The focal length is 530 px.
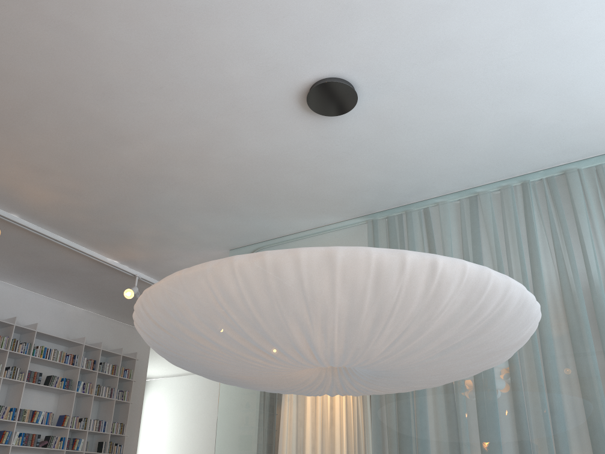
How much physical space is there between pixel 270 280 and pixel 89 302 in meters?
4.38

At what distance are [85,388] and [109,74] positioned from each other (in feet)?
11.7

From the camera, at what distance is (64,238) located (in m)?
3.96

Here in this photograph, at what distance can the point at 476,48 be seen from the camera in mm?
2299

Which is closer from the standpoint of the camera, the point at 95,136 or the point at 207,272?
the point at 207,272

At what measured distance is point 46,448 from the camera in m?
4.48

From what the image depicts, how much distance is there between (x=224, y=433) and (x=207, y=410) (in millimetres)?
4494

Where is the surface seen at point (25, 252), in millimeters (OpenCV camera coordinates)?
(-2190, 205, 4201)

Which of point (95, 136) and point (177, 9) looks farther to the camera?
point (95, 136)

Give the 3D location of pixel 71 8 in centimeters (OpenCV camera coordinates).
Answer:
(-90, -85, 215)

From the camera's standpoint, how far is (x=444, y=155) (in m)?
2.97

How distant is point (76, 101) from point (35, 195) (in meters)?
1.07

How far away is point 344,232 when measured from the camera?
142 inches

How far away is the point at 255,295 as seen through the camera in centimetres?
142

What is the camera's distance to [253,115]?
8.85 ft

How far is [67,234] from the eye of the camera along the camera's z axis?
3.91 meters

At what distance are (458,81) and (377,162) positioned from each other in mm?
704

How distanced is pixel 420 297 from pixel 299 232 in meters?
2.44

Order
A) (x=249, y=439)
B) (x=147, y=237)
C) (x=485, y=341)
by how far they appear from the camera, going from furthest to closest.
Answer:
(x=147, y=237), (x=249, y=439), (x=485, y=341)

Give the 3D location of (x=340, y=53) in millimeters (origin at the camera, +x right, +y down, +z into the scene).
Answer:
(161, -737, 2336)

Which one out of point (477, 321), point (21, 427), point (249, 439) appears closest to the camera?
point (477, 321)

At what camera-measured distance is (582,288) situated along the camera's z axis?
2704mm

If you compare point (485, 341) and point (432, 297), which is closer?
point (432, 297)
